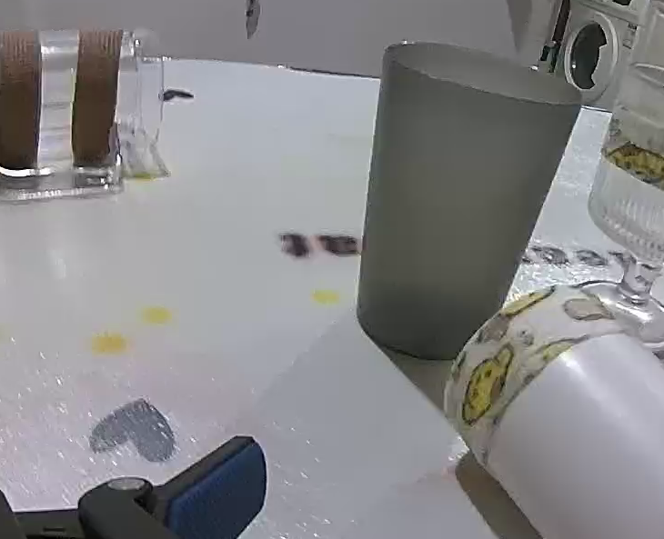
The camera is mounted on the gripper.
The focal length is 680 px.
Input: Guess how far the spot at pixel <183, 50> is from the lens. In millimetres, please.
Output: 1182
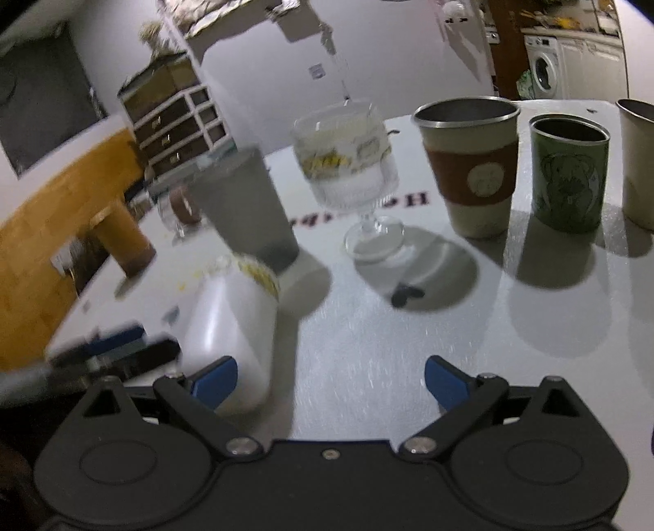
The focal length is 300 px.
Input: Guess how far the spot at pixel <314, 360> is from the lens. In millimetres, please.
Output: 203
